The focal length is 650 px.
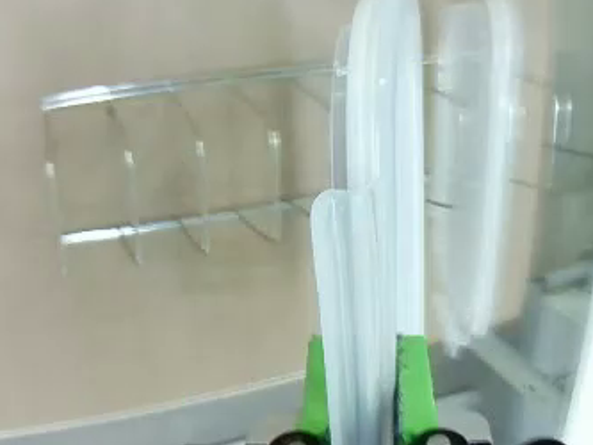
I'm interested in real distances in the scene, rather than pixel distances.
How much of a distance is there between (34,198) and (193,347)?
157 mm

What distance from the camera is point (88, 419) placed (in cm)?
44.5

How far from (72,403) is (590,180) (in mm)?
1683

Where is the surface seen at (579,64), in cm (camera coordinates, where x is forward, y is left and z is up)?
(158.1, -76.2, 41.8)

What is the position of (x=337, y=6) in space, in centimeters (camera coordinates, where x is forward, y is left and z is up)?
(39.9, -2.6, 14.0)

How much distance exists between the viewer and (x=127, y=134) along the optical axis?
383 millimetres

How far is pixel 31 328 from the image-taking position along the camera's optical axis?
0.41 m

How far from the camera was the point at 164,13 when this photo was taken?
365 millimetres

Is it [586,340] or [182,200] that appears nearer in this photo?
[182,200]

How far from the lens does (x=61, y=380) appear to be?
0.43 meters

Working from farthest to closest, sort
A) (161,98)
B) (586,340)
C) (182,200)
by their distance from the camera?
(586,340)
(182,200)
(161,98)

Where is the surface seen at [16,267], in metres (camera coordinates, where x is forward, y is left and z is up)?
(0.388, 0.180, -0.031)

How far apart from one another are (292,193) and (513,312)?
25.4 centimetres

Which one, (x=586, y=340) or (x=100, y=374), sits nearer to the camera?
(x=100, y=374)

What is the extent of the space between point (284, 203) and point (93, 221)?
0.13 meters

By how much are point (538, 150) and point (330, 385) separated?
42.9 cm

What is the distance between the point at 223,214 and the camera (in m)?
0.42

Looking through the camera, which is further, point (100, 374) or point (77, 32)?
point (100, 374)

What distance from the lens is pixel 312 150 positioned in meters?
0.43

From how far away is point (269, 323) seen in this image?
0.47 meters

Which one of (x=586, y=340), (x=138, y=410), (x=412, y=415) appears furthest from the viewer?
(x=586, y=340)

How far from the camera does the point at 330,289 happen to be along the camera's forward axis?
13.6 centimetres

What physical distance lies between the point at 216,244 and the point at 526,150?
0.26 meters
